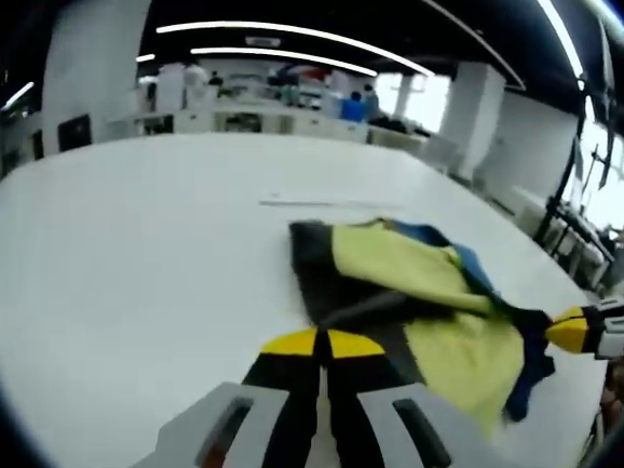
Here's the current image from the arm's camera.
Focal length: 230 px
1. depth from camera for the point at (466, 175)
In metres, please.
It's about 3.22 m away.
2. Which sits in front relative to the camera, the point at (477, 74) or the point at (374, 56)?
The point at (477, 74) is closer.
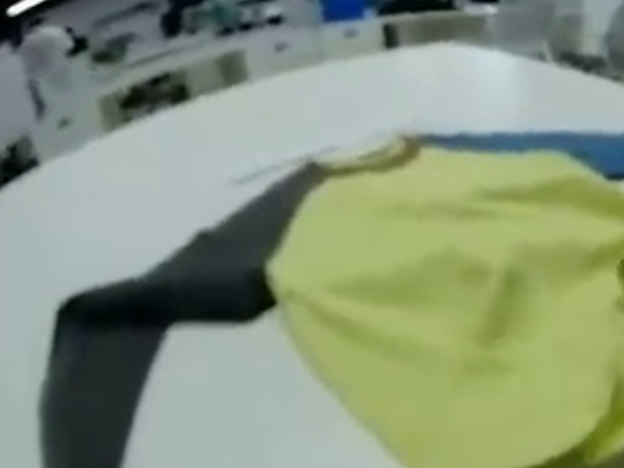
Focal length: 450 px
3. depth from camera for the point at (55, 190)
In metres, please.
It's about 0.70 m away.
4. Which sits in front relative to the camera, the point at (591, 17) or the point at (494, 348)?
The point at (494, 348) is closer.
